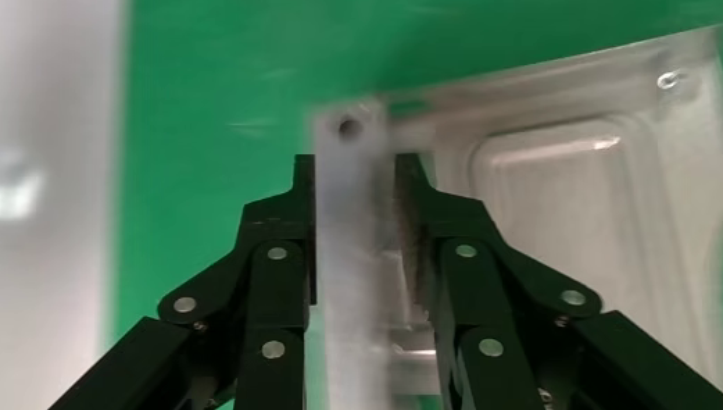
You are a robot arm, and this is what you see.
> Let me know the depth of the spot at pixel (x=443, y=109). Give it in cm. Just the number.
20.6
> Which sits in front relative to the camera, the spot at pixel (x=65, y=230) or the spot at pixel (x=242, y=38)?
spot at pixel (x=242, y=38)
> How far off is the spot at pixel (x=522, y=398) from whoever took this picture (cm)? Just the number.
9.0
